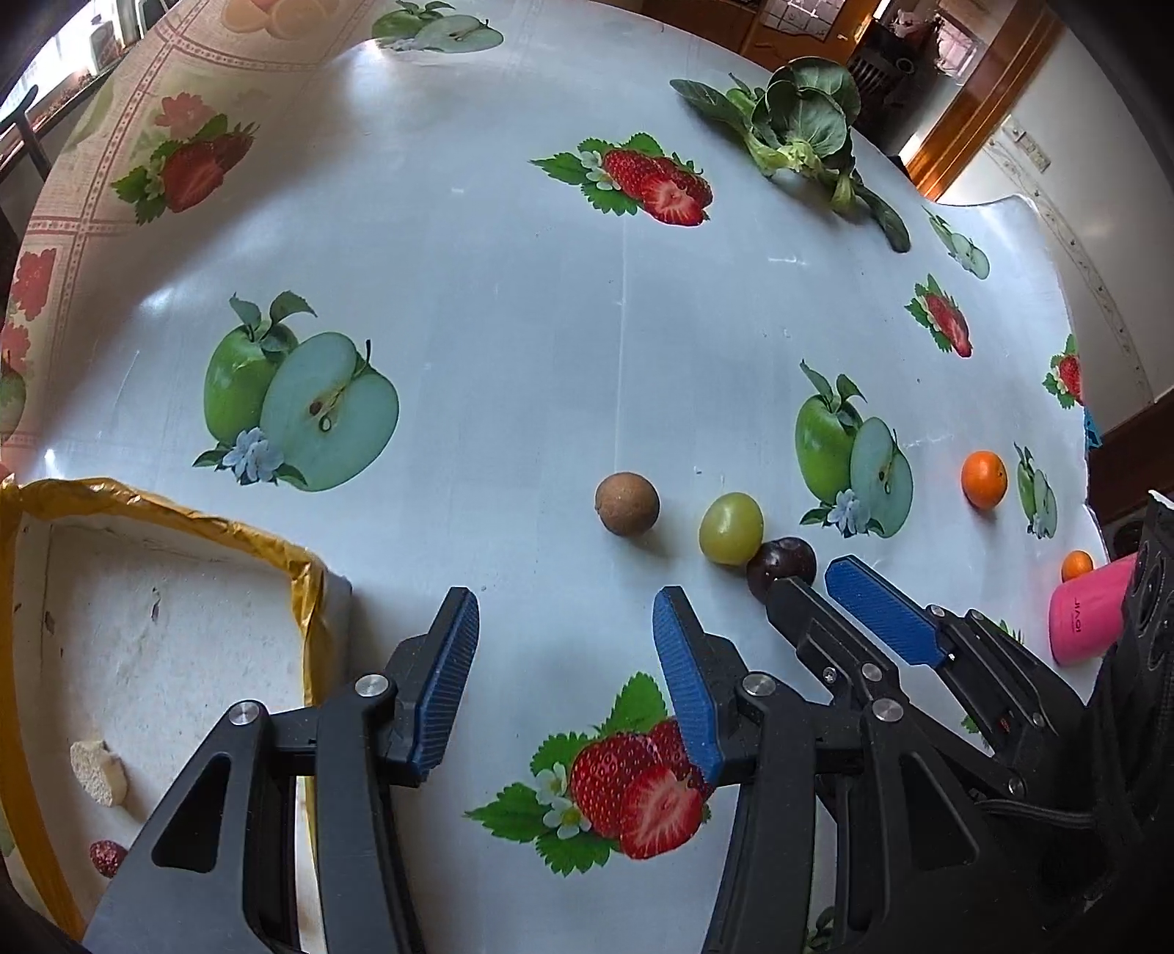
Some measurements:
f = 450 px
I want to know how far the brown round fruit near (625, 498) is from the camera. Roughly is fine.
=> 0.14 meters
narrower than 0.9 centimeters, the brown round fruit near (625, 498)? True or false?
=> false
